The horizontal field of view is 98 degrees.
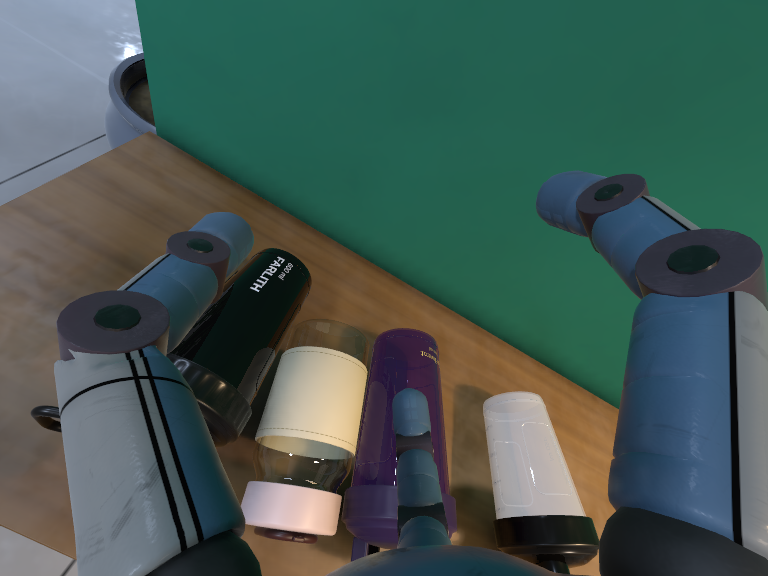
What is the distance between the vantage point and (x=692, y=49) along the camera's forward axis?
8.56 inches

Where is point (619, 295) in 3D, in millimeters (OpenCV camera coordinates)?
(258, 8, 366)

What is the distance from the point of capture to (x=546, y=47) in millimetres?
242

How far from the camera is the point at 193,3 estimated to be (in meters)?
0.305

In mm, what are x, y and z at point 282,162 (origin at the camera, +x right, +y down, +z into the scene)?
(-121, -149, 397)

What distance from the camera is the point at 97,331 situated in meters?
0.062

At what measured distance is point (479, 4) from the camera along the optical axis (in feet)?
0.780

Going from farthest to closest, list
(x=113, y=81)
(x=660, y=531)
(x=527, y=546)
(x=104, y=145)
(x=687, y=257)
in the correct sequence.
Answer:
1. (x=104, y=145)
2. (x=113, y=81)
3. (x=527, y=546)
4. (x=687, y=257)
5. (x=660, y=531)

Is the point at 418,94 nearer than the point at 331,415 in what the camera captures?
No

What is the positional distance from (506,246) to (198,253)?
1.111 feet

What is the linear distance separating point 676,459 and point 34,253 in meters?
0.449

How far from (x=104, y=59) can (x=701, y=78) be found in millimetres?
1886

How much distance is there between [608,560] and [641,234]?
6.2 cm

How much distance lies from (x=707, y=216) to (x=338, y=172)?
347mm

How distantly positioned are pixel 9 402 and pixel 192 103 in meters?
0.331

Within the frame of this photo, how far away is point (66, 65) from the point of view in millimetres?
1238

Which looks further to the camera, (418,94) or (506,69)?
(418,94)

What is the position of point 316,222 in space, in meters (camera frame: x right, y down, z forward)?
(-0.091, -0.088, 0.448)

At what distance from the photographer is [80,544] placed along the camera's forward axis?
0.044m

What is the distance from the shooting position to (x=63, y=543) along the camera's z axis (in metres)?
0.224

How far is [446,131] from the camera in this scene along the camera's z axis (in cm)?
30.7

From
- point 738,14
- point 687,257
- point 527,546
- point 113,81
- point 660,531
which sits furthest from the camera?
point 113,81

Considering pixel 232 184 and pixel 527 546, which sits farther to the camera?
pixel 232 184
